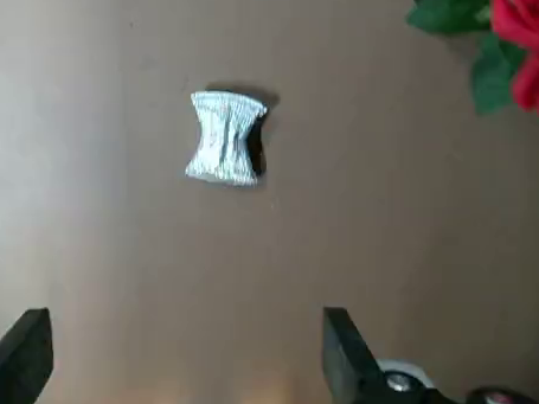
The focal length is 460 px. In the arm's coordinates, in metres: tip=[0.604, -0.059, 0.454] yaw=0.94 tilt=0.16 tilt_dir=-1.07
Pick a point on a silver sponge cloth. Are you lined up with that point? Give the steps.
Silver sponge cloth: at (229, 115)
Spot straight below the gripper: (234, 106)
Gap right in the picture ≈ -0.006 m
Gap up in the picture ≈ -0.012 m
Picture right, in the arm's axes = (cos(yaw), sin(yaw)) = (cos(0.94), sin(0.94)) = (0.590, 0.808)
Picture up, in the arm's axes = (-sin(yaw), cos(yaw)) = (-0.808, 0.590)
Move = gap right * picture right + gap up * picture up = -0.006 * (0.590, 0.808) + (-0.012) * (-0.808, 0.590) = (0.006, -0.012) m
New position = tip + move = (0.604, -0.059) + (0.006, -0.012) = (0.610, -0.071) m
Distance to move = sqrt(0.006^2 + (-0.012)^2) = 0.013 m
Lined up (within 0.02 m)? 0.013 < 0.02, so yes
